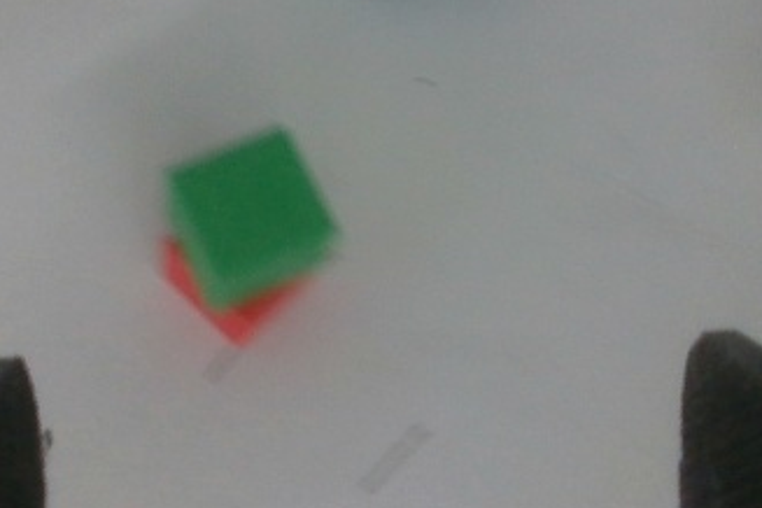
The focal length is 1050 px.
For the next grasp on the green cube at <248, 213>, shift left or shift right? left
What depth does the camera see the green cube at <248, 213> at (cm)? about 39 cm
